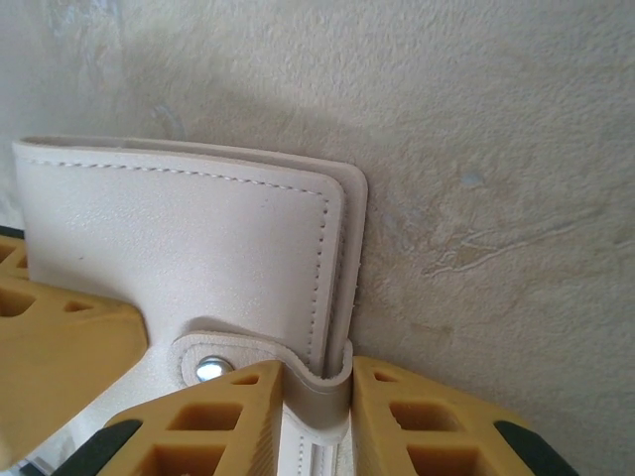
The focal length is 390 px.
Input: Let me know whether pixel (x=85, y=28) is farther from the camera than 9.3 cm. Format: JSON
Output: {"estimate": true}
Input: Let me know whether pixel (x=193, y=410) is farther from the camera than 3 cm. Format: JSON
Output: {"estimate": true}
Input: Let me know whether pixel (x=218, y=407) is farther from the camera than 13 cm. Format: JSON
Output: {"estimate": false}
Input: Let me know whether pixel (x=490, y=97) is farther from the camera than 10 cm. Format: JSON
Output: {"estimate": false}
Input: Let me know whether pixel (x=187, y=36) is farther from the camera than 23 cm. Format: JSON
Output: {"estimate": false}
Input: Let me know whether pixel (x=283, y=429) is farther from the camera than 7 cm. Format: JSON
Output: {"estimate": true}
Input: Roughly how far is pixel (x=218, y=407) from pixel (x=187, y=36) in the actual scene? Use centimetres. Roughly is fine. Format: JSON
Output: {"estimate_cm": 9}
